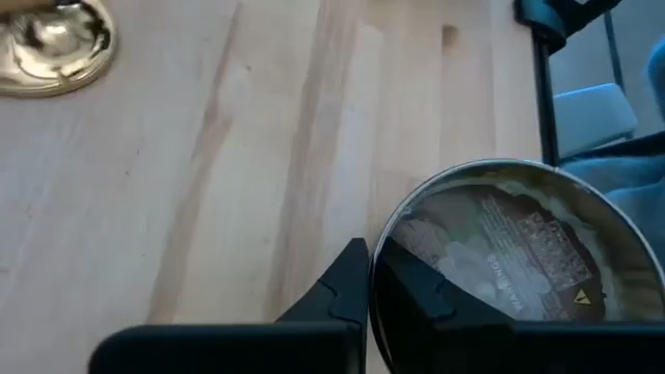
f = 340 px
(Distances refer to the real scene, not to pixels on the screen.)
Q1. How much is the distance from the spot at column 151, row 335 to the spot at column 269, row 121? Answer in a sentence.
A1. I get 157mm.

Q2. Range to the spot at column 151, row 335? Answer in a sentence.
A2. The depth is 35mm.

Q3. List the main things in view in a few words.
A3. Wooden tabletop, round metal-rimmed container, shiny gold object, black gripper

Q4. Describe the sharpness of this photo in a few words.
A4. Somewhat soft and blurry

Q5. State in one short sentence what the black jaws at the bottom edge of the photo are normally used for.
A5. They are used to grip and hold objects.

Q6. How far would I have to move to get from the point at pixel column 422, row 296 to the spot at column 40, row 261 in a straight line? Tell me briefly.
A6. Roughly 152mm in a straight line.

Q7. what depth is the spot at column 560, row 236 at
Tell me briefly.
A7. Estimated at 119mm.

